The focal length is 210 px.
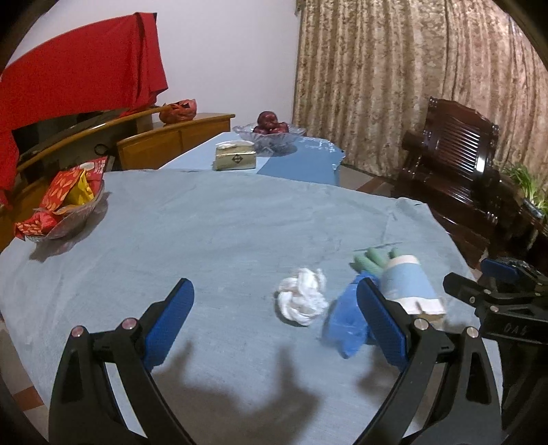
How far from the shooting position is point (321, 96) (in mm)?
2055

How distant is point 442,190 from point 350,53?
68.30 inches

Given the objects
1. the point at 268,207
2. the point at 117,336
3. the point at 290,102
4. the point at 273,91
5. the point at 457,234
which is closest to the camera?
the point at 117,336

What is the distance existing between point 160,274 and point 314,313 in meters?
0.219

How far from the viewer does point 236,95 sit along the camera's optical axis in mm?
1713

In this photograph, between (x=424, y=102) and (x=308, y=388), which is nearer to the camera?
(x=308, y=388)

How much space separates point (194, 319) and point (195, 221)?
206 millimetres

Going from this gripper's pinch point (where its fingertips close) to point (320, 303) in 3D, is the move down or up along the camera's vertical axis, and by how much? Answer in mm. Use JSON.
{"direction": "down", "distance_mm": 47}

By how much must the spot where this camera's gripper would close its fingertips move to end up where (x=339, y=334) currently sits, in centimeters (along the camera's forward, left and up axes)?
(5.9, -6.6, -7.8)

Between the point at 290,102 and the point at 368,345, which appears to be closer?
the point at 368,345

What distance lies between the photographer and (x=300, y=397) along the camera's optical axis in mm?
151

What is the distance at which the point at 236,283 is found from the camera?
0.269 meters

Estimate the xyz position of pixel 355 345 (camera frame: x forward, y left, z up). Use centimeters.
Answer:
(18.4, -8.3, -12.6)

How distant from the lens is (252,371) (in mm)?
173

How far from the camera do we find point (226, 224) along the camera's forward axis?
37.4cm

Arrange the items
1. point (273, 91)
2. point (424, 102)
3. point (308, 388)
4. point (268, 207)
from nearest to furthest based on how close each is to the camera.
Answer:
point (308, 388)
point (268, 207)
point (424, 102)
point (273, 91)

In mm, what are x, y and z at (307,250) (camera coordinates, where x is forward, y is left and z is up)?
(325, -48, -39)

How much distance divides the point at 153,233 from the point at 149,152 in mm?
939

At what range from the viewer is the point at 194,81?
52.52 inches

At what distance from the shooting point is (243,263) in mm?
299

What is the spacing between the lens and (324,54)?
1.759m

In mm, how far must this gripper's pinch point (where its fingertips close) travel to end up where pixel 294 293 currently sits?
98

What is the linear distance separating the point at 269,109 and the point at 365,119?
1063 millimetres

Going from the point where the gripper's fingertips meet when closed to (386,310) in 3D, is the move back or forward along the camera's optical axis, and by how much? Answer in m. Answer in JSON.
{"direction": "back", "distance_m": 0.051}

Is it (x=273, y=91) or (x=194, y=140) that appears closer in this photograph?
(x=194, y=140)

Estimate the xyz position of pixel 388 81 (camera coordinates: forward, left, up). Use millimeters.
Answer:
(1515, -1119, 1432)

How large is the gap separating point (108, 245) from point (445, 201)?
152.3 centimetres
